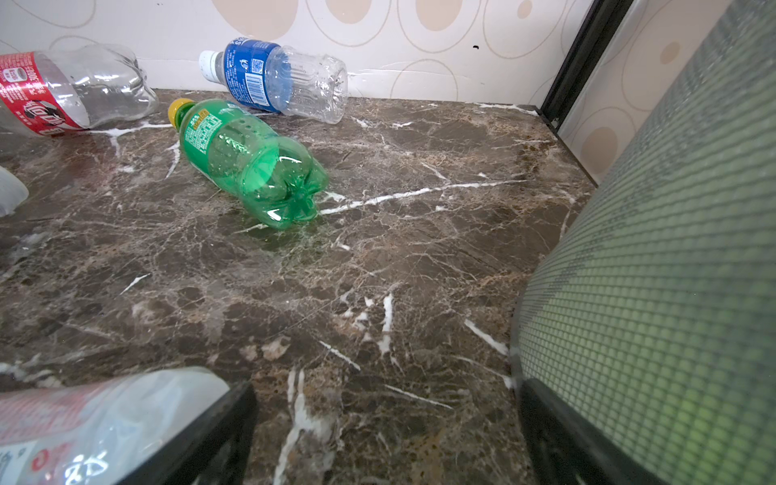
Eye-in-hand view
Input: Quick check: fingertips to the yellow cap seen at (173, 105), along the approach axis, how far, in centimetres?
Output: 20.3 cm or so.
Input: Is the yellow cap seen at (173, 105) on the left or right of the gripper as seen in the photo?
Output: Going by the photo, left.
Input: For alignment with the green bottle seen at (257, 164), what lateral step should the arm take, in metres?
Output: Close to 0.086 m to the left.
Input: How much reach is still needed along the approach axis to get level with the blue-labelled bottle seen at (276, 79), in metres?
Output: Close to 0.261 m.
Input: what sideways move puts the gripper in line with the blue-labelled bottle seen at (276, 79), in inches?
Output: 4.4 in to the left, more or less.
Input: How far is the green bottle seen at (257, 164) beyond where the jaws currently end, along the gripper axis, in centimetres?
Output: 12.4 cm or so.
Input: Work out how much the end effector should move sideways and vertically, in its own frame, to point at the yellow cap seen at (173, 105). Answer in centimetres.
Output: It's 18.5 cm to the left and 8.0 cm up in the gripper's frame.
